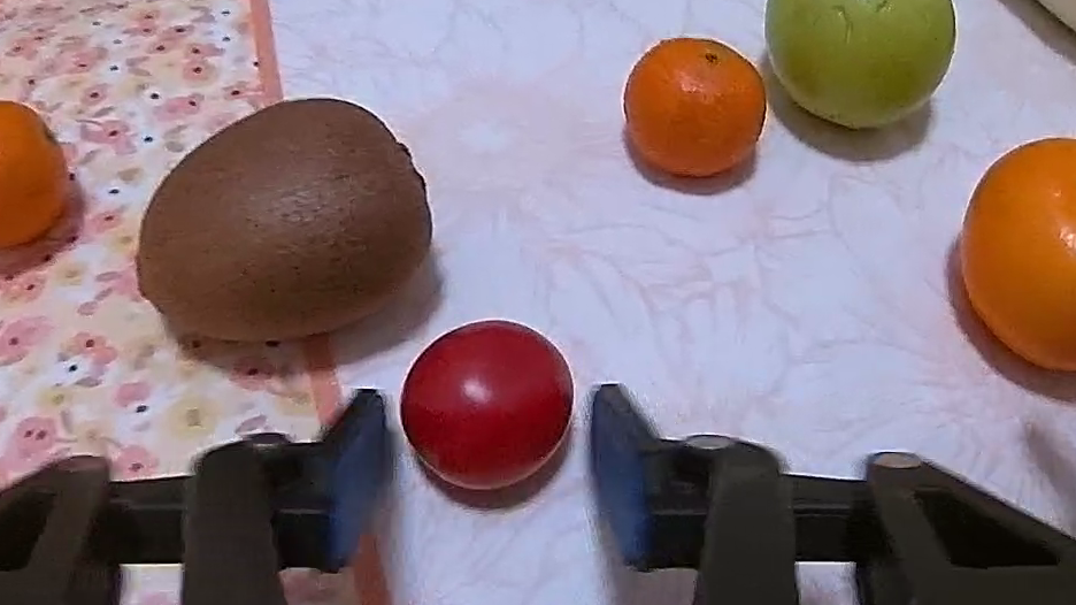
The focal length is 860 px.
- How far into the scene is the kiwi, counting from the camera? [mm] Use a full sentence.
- Looking through the camera, the kiwi is about 164 millimetres away.
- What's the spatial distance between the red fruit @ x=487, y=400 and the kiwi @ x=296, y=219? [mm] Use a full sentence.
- The 3D distance between the red fruit @ x=487, y=400 and the kiwi @ x=296, y=219 comes to 52 millimetres.
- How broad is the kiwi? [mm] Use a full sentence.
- The kiwi has a width of 62 millimetres.
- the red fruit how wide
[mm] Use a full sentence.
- The physical width of the red fruit comes out to 31 millimetres.
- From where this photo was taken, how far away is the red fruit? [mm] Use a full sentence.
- The depth of the red fruit is 146 millimetres.
